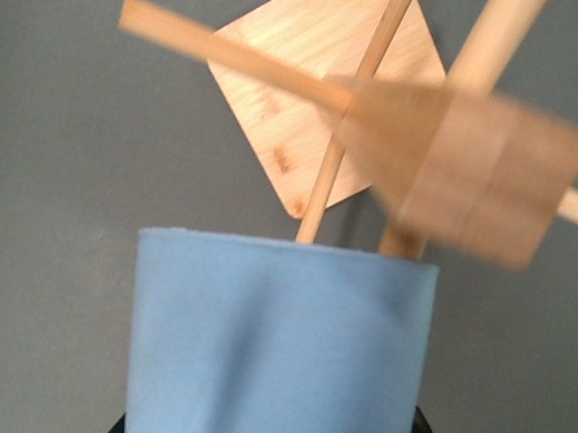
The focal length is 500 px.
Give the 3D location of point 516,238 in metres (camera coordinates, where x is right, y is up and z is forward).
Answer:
(0.039, -0.004, 0.084)

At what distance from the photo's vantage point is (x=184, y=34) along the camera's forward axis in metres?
0.170

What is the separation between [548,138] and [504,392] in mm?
480

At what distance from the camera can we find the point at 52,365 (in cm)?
48.1

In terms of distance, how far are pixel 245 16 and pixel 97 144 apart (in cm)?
15.9

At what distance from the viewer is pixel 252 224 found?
440 mm

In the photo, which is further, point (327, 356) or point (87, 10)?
point (87, 10)

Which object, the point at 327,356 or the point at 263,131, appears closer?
the point at 327,356

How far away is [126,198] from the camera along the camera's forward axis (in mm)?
435

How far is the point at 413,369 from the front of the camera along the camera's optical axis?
0.115 m

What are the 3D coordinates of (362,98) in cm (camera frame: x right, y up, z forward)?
(2.4, 3.8, 16.7)

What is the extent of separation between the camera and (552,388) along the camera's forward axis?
0.484 meters

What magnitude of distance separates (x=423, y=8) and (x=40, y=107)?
1.029 feet

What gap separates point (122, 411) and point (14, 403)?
0.108 meters

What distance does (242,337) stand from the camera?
10.2cm

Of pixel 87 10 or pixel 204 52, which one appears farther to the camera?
pixel 87 10

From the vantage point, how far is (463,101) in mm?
79

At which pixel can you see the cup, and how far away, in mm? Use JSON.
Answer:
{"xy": [279, 383], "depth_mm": 101}
